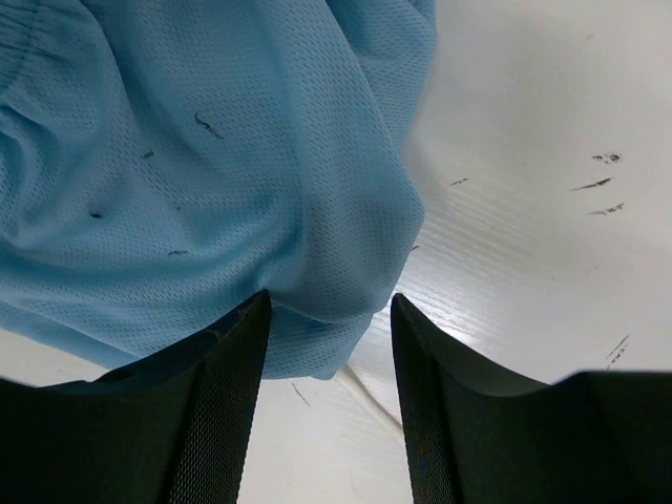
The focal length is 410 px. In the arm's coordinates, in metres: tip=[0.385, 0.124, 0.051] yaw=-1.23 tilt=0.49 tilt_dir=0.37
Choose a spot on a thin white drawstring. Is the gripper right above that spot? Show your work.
Thin white drawstring: at (373, 401)
Going straight down, the gripper lands at: (329, 301)
Offset right in the image: about 0.019 m
Offset up in the image: about -0.083 m
Image right, in the arm's axes = (cos(yaw), sin(yaw)) = (cos(-1.23), sin(-1.23)) = (0.334, -0.942)
Image up, in the arm's axes = (-sin(yaw), cos(yaw)) = (0.942, 0.334)
Move = offset right * image right + offset up * image up = 0.019 * (0.334, -0.942) + (-0.083) * (0.942, 0.334) = (-0.072, -0.046) m
Target = tip + move = (0.385, 0.124) + (-0.072, -0.046) = (0.313, 0.078) m
Distance to move = sqrt((-0.072)^2 + (-0.046)^2) = 0.085 m
Lined up (within 0.02 m)? 0.085 >= 0.02, so no
